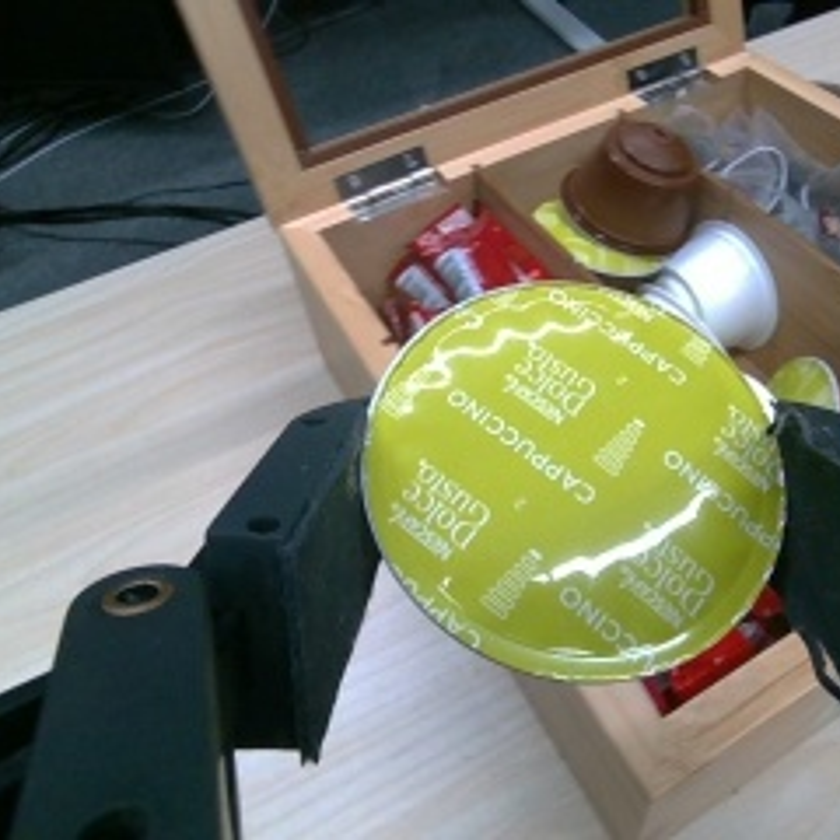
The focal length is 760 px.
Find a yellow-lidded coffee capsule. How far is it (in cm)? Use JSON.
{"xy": [575, 477], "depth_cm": 8.2}
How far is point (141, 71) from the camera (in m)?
1.87
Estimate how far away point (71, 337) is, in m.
0.37
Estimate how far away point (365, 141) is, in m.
0.29
